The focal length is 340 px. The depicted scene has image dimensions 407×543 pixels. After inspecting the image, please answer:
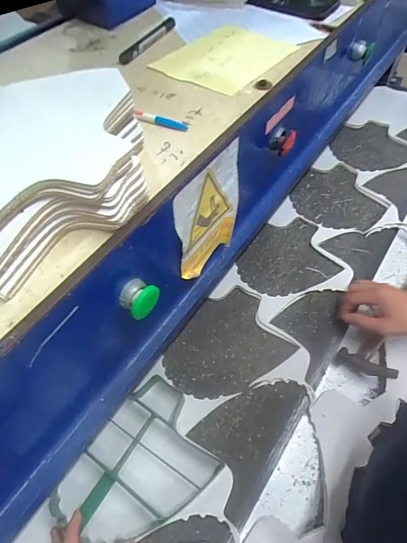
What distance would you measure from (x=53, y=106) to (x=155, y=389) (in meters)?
0.42

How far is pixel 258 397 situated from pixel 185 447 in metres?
0.13

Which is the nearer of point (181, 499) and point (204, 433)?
point (181, 499)

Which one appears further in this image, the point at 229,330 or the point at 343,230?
the point at 343,230

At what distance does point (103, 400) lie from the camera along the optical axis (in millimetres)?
423

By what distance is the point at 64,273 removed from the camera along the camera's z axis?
0.998 feet

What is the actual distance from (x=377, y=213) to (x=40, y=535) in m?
0.81

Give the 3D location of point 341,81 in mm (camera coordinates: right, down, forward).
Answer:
(273, -375, 680)

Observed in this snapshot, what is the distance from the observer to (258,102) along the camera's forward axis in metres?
0.43

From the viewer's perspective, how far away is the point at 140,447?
19.50 inches

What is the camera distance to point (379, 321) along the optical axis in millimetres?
538

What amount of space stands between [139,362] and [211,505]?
219 mm

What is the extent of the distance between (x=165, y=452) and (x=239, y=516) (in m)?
0.13

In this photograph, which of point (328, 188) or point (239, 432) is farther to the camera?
point (328, 188)

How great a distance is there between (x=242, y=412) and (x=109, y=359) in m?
0.23

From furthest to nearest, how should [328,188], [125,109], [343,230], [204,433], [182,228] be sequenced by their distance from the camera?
[328,188] > [343,230] > [204,433] > [182,228] > [125,109]

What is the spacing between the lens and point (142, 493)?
464 millimetres

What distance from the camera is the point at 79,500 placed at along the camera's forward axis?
1.536ft

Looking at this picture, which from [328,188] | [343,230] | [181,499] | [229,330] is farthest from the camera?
[328,188]

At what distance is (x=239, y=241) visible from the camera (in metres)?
0.55

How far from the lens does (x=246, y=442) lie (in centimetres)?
51.1

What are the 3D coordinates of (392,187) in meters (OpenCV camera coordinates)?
(0.434, -0.193, 0.792)

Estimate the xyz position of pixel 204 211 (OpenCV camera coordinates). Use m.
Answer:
(0.002, -0.074, 0.428)
